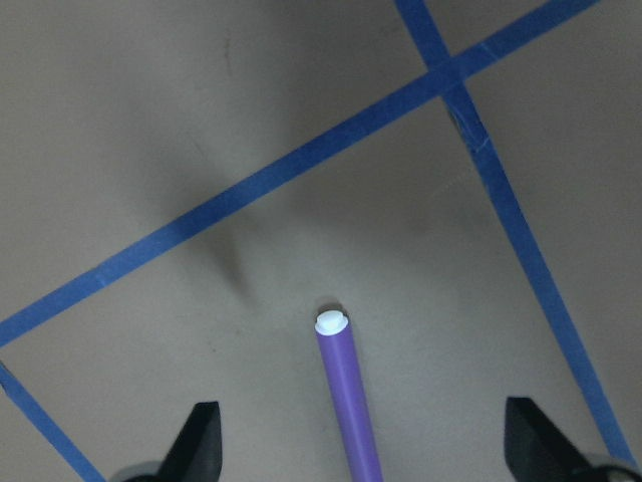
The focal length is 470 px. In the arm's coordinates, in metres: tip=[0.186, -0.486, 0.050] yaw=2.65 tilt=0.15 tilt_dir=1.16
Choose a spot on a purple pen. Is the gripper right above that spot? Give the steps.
Purple pen: pixel (333, 330)
Where the gripper would land: (350, 344)
Offset right in the picture ≈ -0.007 m
Offset up in the picture ≈ 0.007 m
Picture right, in the arm's axes = (cos(yaw), sin(yaw)) = (cos(2.65), sin(2.65)) = (-0.882, 0.472)
Picture up, in the arm's axes = (-sin(yaw), cos(yaw)) = (-0.472, -0.882)
Move = offset right × picture right + offset up × picture up = -0.007 × (-0.882, 0.472) + 0.007 × (-0.472, -0.882) = (0.003, -0.009) m
Target = tip + move = (0.186, -0.486) + (0.003, -0.009) = (0.189, -0.495) m
Distance to move = √(0.003² + (-0.009)²) = 0.009 m
Lined up (within 0.02 m)? 0.009 < 0.02, so yes
